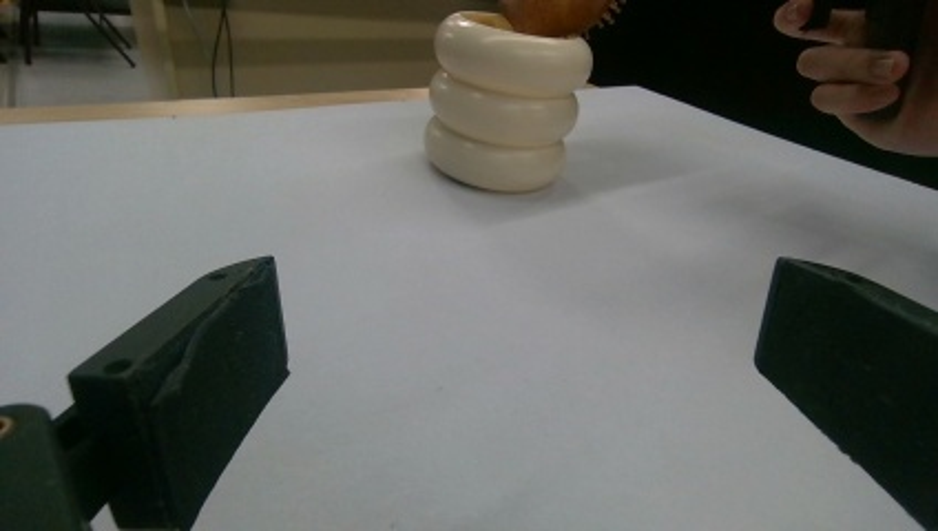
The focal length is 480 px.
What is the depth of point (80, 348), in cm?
16.8
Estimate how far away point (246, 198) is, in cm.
27.3
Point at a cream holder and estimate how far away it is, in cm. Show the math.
Position in the image: (509, 76)
Edges: (476, 184), (518, 35)
Size in the image = √((518 - 476)² + (184 - 35)²) = 155 px
Actual size ≈ 9.3 cm
Depth = focal length · actual size / size in the image = 480 · 9.3 / 155 = 28.8 cm
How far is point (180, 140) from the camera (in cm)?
32.4
